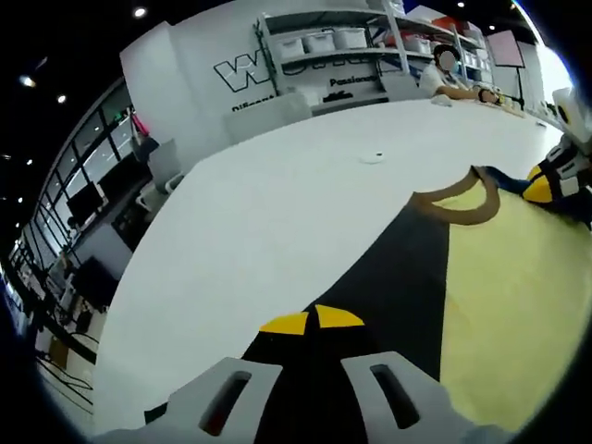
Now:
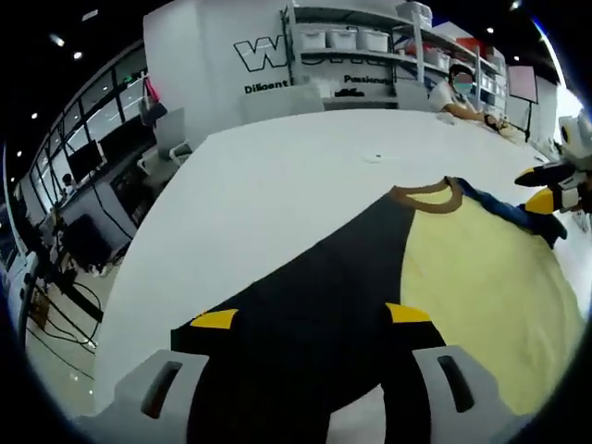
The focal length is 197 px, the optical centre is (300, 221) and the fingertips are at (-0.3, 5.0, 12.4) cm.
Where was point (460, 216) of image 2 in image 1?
[502, 222]
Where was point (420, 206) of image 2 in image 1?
[453, 217]
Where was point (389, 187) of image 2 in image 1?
[409, 195]
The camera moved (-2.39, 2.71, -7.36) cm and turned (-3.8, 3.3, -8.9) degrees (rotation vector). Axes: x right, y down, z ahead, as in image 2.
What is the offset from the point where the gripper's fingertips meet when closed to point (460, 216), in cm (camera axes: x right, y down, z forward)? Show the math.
Same point in image 1: (502, 222)
Lens distortion: too large to triangulate
Depth by eye ≈ 20.3 cm
Right of the camera ≈ 21.8 cm
Down from the camera ≈ -0.6 cm
From the fingertips = (right, down, depth) − fingertips = (21.8, -0.6, 20.3) − (-0.3, 5.0, 12.4) = (22.1, -5.6, 7.9) cm
If I closed now, would that point be between the fingertips? no
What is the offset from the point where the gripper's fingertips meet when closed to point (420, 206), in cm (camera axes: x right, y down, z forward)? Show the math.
Same point in image 1: (453, 217)
Lens distortion: too large to triangulate
Depth by eye ≈ 22.7 cm
Right of the camera ≈ 16.0 cm
Down from the camera ≈ -2.0 cm
From the fingertips = (right, down, depth) − fingertips = (16.0, -2.0, 22.7) − (-0.3, 5.0, 12.4) = (16.3, -7.0, 10.3) cm
If I closed now, would that point be between the fingertips? no
